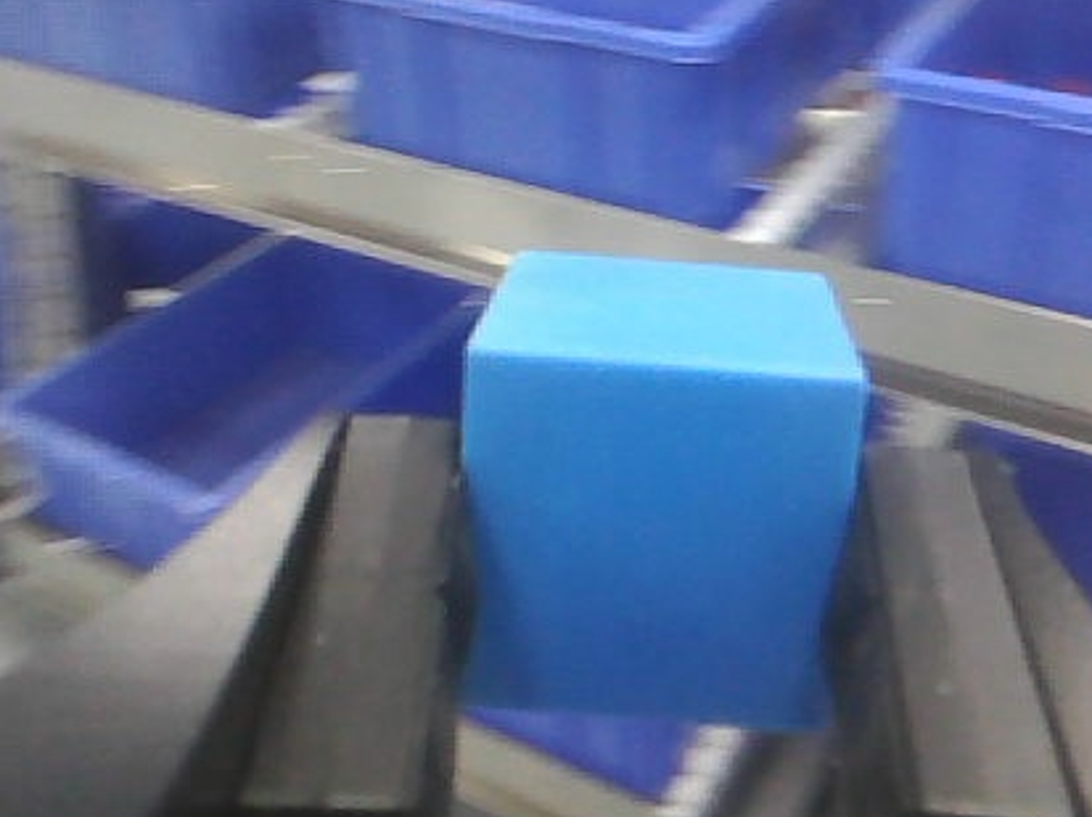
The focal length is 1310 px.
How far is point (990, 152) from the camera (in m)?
0.853
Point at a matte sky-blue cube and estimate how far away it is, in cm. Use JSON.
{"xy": [662, 437], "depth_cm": 10.7}
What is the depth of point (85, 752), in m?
0.067
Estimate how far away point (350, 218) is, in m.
1.151
